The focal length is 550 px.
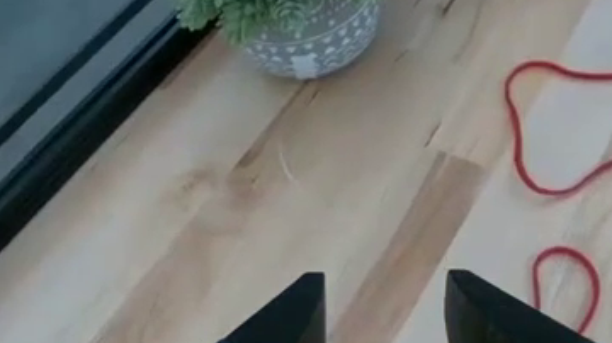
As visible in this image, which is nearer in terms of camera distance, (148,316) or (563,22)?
(148,316)

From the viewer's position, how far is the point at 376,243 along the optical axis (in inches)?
10.50

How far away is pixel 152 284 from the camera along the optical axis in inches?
11.27

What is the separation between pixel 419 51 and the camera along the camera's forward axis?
0.337m

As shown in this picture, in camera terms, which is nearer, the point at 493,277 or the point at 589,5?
the point at 493,277

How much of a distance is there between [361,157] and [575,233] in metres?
0.115

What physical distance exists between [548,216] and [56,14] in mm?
2186

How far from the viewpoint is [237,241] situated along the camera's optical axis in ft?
0.947

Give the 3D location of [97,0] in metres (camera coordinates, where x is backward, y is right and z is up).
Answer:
(-2.074, -0.751, 0.616)

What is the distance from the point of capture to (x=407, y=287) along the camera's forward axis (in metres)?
0.249

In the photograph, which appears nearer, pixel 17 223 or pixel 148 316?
pixel 148 316

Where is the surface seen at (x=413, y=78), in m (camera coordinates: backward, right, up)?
(-0.325, 0.064, 0.054)

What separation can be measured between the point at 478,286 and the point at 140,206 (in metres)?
0.258

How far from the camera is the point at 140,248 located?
0.302 metres

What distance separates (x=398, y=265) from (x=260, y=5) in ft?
0.468

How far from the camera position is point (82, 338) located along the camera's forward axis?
0.911 ft

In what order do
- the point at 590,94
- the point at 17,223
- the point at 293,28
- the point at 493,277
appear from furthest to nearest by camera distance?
the point at 17,223
the point at 590,94
the point at 293,28
the point at 493,277

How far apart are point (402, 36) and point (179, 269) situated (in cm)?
19.5

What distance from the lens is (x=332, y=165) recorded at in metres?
0.302

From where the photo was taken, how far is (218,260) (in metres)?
0.284

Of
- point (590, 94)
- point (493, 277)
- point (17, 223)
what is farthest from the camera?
point (17, 223)

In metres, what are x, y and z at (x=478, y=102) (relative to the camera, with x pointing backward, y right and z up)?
(-0.302, 0.096, 0.038)

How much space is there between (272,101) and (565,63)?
0.171 metres
